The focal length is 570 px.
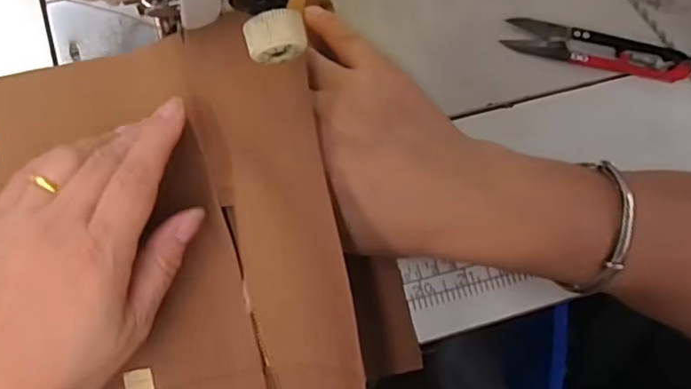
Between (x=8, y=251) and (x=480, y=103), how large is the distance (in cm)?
25.7

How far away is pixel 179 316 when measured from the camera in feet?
0.930

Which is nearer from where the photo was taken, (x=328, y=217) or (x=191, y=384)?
(x=328, y=217)

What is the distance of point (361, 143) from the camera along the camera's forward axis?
0.852 ft

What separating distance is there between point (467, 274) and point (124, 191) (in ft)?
0.605

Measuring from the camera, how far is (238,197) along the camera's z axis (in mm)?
280

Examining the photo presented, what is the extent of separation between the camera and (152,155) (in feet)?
0.815

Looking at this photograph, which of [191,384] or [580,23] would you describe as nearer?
[191,384]

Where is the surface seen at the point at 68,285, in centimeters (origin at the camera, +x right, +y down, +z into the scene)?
(-11.6, 3.8, 22.9)

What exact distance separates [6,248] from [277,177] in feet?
0.399

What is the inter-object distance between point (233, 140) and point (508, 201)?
13.2 centimetres

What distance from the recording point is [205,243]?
291 mm

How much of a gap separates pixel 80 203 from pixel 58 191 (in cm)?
1.3

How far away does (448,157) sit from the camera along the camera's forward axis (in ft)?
0.857

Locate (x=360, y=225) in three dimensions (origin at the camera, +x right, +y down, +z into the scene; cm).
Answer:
(0.6, 1.4, 26.6)

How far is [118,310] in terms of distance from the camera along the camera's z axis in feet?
0.793

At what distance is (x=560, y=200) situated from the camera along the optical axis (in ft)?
0.865

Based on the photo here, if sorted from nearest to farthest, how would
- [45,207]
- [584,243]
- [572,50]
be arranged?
1. [45,207]
2. [584,243]
3. [572,50]

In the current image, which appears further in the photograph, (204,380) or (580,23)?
(580,23)

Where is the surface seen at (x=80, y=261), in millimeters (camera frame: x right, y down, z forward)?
(-111, 28, 229)

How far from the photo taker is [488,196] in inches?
10.26

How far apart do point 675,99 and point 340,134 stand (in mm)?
218

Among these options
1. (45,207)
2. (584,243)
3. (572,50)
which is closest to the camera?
(45,207)
